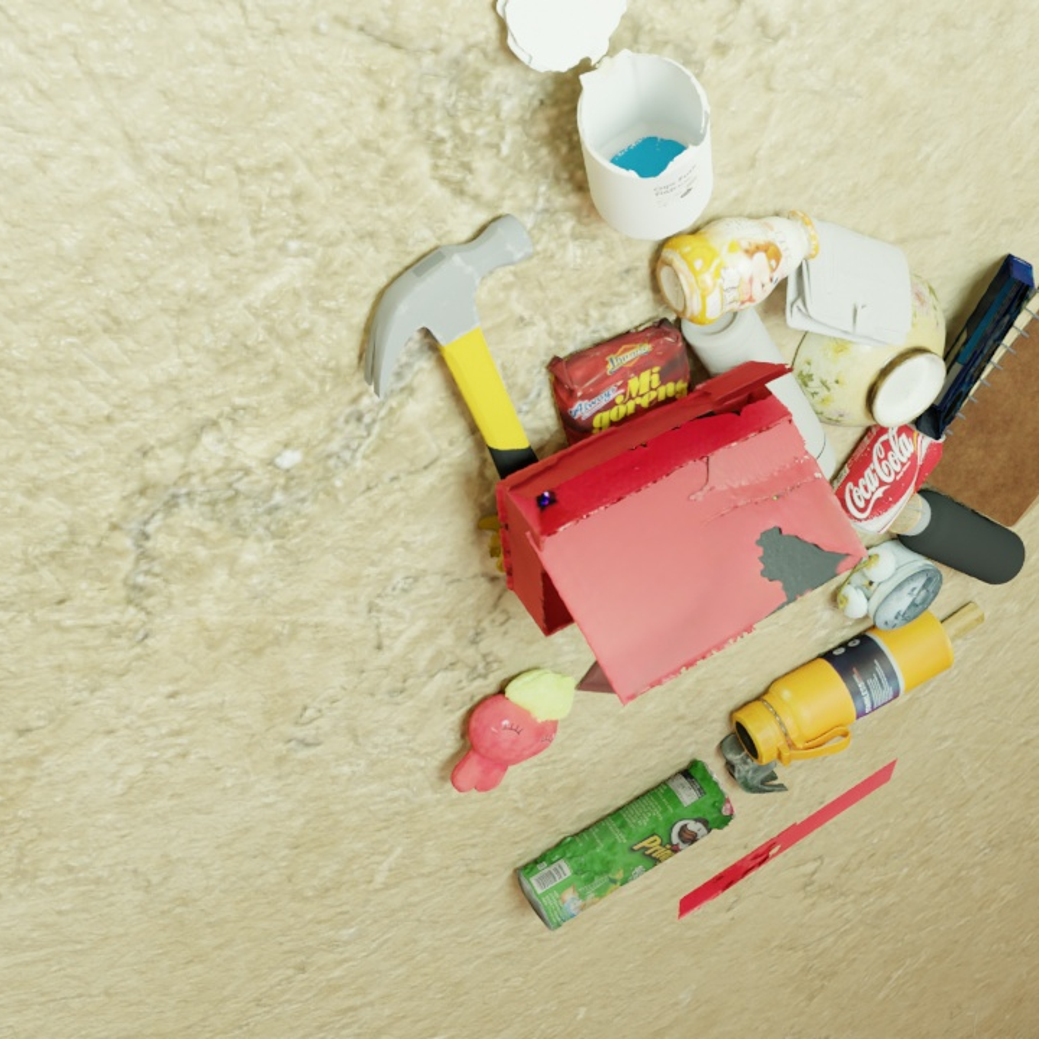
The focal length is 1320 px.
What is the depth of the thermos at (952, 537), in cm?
128.4
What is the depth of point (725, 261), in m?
0.867
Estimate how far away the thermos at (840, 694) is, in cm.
135.3
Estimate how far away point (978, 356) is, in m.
1.085
